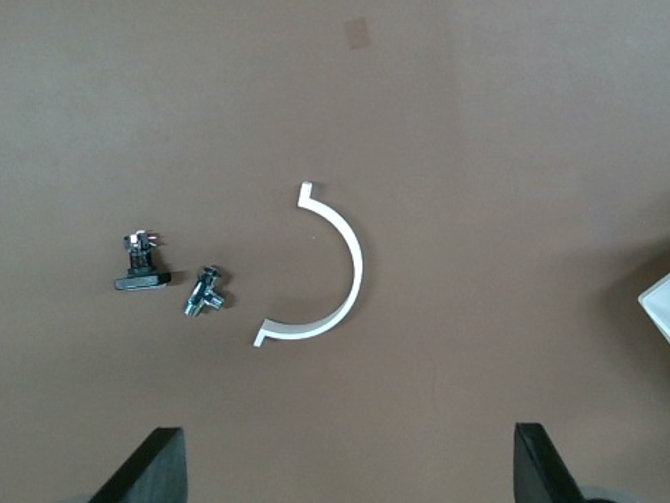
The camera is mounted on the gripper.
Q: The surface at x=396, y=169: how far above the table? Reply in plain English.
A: Relative to the table, the height of the surface at x=396, y=169 is 0.0 centimeters.
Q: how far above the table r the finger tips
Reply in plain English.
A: To bring its tips level with the table, the hand must descend 46.1 centimeters.
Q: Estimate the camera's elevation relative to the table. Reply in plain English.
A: The camera is 61.0 centimeters above the table.
